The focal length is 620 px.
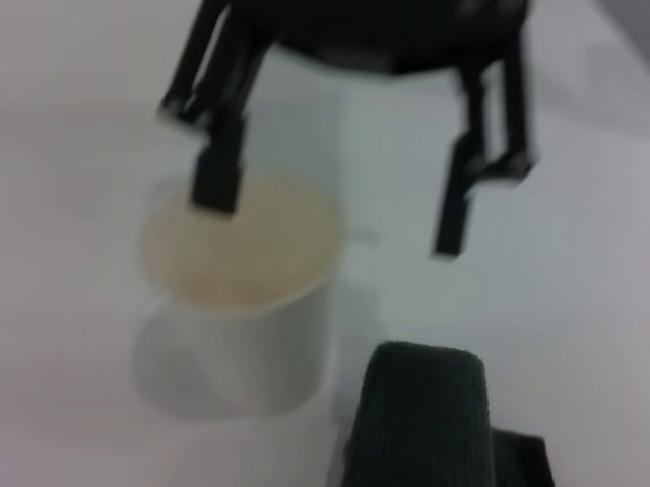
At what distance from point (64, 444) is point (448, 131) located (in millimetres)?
263

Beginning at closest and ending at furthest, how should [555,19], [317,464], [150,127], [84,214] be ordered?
1. [317,464]
2. [84,214]
3. [150,127]
4. [555,19]

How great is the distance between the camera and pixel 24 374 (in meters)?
0.261

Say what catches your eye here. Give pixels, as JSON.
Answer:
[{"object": "white paper cup", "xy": [239, 289]}]

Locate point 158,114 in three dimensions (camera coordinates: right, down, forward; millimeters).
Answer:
(-101, -84, 394)

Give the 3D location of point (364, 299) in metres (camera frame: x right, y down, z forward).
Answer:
(0.021, 0.025, 0.283)

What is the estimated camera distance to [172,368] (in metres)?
0.261

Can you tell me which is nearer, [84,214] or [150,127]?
[84,214]

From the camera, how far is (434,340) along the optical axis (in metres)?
0.266

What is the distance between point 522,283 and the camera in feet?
0.941

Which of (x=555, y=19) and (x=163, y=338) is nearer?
(x=163, y=338)

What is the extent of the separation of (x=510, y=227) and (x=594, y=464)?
123 millimetres

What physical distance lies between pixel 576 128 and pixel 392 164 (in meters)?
0.114

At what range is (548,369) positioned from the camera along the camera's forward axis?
10.01 inches

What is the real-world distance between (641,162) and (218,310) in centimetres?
27.1

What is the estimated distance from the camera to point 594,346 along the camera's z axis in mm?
261

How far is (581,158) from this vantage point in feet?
1.144

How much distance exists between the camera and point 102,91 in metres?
0.415
